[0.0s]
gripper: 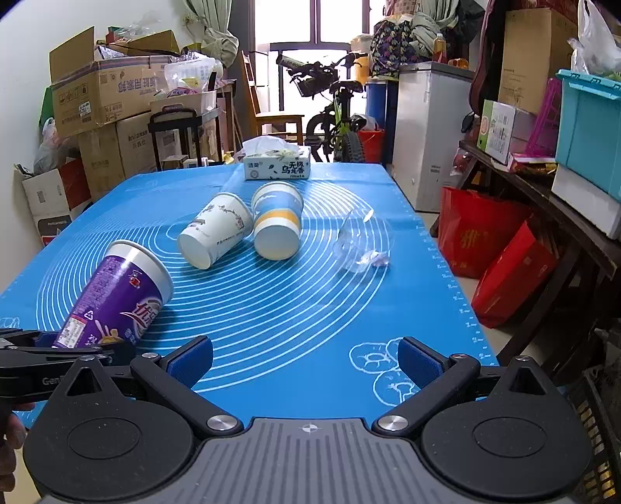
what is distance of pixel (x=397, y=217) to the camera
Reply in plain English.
That's 16.6 in.

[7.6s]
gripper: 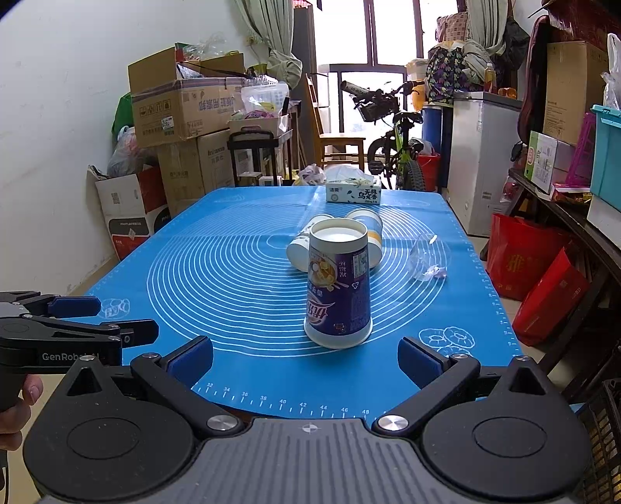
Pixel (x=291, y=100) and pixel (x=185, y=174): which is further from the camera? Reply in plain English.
Pixel (x=291, y=100), it's more distant.

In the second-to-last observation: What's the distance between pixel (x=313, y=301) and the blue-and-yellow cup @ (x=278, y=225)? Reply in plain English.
3.5 in

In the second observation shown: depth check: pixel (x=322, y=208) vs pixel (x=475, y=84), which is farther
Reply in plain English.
Pixel (x=475, y=84) is further.

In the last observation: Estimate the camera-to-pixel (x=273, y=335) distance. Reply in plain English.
About 12.7 in from the camera.

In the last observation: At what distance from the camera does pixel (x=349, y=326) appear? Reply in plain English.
Depth: 11.4 in.

